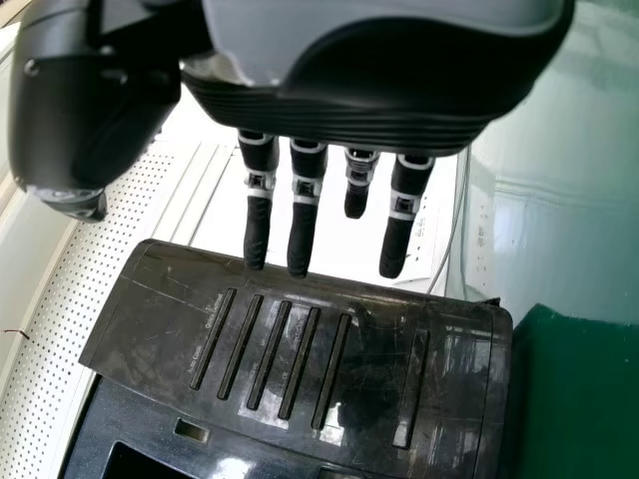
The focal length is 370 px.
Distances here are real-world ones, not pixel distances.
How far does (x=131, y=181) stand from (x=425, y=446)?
3.082ft

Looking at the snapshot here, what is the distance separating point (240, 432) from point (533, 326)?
0.554 ft

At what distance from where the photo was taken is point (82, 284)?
0.672m

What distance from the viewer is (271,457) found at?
0.569 feet

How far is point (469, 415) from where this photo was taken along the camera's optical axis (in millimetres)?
165

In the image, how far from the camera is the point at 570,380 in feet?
0.450

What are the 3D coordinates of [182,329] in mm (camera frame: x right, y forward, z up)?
(-92, 192, -53)

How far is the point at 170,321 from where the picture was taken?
19.4 cm

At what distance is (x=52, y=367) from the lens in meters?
0.576

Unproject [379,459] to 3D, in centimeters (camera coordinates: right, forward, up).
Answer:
(1.6, 15.8, -10.7)

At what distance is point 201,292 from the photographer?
0.670 ft

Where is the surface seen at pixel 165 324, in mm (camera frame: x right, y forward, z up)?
(-103, 194, -52)

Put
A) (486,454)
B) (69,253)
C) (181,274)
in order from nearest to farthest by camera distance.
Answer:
(486,454) < (181,274) < (69,253)

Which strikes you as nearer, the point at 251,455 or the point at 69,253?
the point at 251,455

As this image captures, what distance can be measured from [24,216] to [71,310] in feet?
0.778

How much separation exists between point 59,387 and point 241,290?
0.669 m

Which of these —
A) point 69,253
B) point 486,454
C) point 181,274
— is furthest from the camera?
point 69,253

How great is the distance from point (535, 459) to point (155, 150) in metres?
1.051

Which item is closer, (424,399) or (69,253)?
(424,399)

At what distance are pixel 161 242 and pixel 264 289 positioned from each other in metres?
0.079

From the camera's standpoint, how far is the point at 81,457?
16.9 centimetres

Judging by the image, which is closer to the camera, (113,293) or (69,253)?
(113,293)

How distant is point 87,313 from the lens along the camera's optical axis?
639 millimetres
